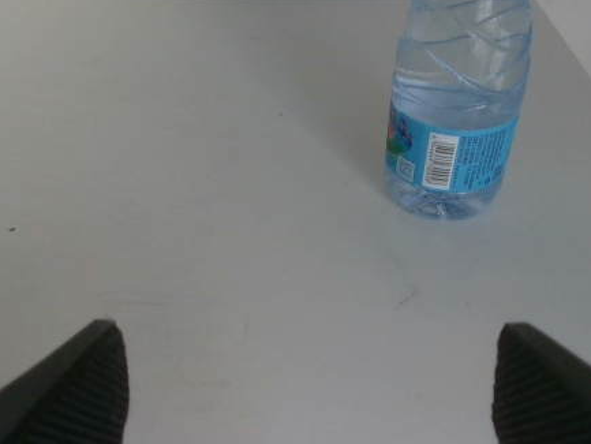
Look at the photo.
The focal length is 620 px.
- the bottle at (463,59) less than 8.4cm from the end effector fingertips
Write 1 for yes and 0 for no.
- 0
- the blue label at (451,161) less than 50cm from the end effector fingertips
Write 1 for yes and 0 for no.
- 1
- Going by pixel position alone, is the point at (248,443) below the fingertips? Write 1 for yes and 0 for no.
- 1
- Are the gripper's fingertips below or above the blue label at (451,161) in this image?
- below
